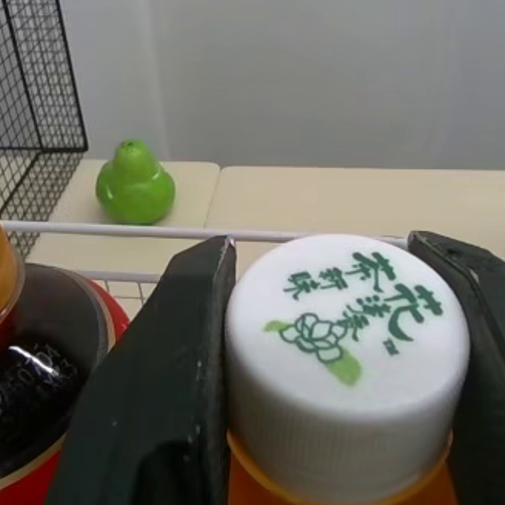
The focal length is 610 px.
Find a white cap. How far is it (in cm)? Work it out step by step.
Position in the image: (347, 333)
Endpoints: (228, 371), (464, 371)
Apparent size = 464 - 228 = 236 px
Actual size ≈ 2.8 cm
Distance from the camera = focal length * actual size / apparent size = 610 * 2.8 / 236 = 7.2 cm
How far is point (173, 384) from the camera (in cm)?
6.2
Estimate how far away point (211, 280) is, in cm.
8.1
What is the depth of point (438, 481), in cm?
8.4
